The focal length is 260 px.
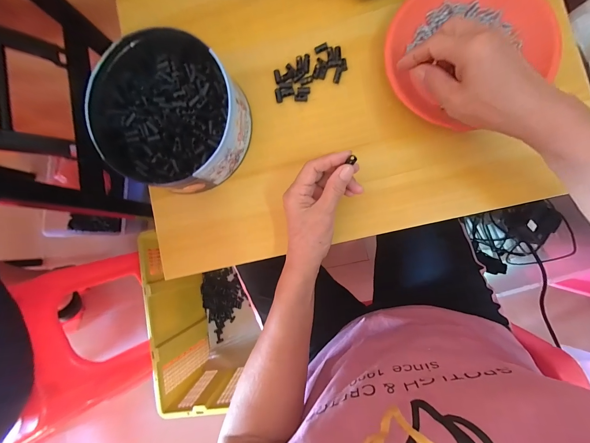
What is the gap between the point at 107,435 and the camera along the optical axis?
3.711 ft

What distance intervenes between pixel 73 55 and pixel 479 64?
618 millimetres

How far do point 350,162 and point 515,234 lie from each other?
51.7cm

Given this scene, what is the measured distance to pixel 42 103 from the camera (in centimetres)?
88.4

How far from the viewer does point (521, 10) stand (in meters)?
0.318

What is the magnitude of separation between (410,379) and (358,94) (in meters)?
0.334

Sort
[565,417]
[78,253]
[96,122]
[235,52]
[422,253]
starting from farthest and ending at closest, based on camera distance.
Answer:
[78,253], [422,253], [235,52], [96,122], [565,417]

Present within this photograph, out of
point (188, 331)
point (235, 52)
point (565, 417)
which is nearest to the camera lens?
point (565, 417)

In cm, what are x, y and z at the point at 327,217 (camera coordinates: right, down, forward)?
(3.6, -0.5, 28.7)

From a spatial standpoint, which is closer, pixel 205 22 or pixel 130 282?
pixel 205 22

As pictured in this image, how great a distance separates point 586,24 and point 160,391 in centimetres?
109.3

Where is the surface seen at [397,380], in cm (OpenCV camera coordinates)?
(8.7, 13.6, 22.4)

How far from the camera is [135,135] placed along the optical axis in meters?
0.360

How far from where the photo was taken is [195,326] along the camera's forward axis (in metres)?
0.838

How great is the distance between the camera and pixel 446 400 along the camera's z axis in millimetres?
186

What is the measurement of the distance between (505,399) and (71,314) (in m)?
0.983

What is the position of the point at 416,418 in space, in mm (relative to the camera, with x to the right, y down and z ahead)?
(82, 134, 177)

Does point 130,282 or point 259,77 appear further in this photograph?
point 130,282

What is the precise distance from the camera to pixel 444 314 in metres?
0.371

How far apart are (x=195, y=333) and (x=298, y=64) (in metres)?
0.803

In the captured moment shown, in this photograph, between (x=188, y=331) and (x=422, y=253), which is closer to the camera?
(x=422, y=253)

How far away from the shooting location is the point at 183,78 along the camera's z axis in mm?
360

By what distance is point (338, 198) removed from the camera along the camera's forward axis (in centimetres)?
29.3
